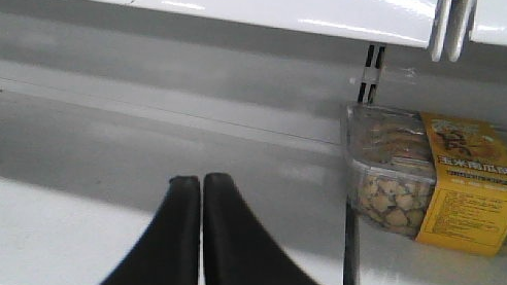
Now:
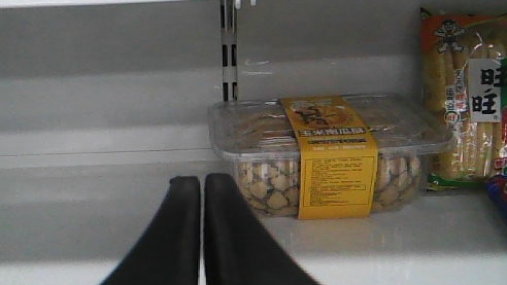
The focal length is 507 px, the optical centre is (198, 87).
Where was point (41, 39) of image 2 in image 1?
hidden
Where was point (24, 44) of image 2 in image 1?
hidden
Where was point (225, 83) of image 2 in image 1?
[363, 83]
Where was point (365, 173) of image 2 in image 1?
[502, 216]
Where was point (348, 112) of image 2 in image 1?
[496, 146]
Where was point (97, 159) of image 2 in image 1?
[220, 128]
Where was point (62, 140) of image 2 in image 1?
[192, 103]
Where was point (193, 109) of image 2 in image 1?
[324, 102]
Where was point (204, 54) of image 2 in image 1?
[349, 50]
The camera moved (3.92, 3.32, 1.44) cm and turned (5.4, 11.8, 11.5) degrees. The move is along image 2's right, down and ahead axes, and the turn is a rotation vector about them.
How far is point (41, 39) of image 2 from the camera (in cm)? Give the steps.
In image 1: hidden, so can't triangulate
Estimated depth ≈ 63.3 cm
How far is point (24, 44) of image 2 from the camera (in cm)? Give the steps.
In image 1: hidden, so can't triangulate
Estimated depth ≈ 63.5 cm
